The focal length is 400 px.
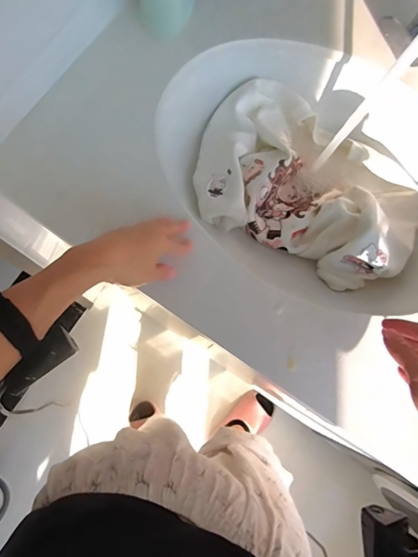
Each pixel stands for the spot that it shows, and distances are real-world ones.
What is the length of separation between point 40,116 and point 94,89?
0.084 metres

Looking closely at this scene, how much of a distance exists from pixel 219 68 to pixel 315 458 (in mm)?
963

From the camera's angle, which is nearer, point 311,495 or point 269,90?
point 269,90

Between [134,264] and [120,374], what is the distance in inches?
38.05

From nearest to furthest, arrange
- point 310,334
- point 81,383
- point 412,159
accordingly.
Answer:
point 310,334
point 412,159
point 81,383

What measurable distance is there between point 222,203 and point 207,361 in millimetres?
797

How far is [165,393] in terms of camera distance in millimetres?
1264

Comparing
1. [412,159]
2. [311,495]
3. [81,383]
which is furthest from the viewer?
[81,383]

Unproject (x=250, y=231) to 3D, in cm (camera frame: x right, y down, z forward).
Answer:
(6.5, -7.5, 63.1)

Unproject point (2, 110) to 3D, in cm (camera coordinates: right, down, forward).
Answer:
(-27.0, -21.9, 50.1)

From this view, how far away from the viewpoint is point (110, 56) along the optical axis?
54.7cm

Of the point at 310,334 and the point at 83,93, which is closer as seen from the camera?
the point at 310,334

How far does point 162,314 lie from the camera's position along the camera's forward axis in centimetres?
130.7

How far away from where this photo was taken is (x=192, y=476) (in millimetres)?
397

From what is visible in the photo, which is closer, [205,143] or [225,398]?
[205,143]

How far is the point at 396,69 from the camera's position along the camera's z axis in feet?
1.462

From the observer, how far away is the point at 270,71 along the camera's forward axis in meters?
0.630

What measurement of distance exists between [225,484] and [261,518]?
0.045 m

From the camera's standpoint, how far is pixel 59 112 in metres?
0.548

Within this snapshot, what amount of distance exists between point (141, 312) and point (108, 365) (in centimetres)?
20.2

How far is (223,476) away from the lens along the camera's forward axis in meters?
0.426

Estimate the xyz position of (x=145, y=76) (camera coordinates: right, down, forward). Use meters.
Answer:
(-0.092, -0.287, 0.557)

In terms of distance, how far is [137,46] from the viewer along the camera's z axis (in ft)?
1.789
